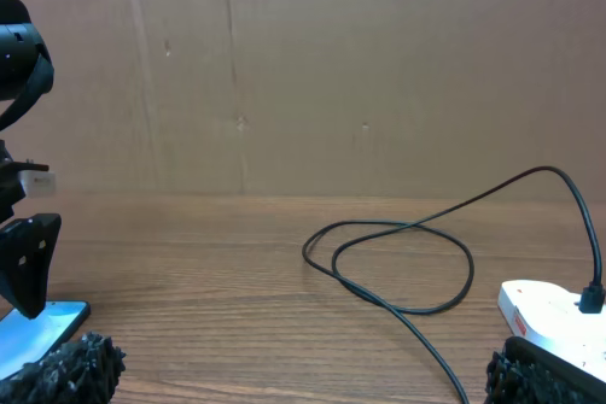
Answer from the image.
1. Viewing this photo the right way up, on which side of the phone at column 22, row 339 does the connector at column 594, row 293 appear: left or right?
Right.
2. If you stood opposite the camera facing the lens, which side is the phone at column 22, row 339 on, left or right?
Right.
3. If the hand sits mid-frame, which side of it, right or left, has less room to spare because of the connector at column 594, row 293?
Right.
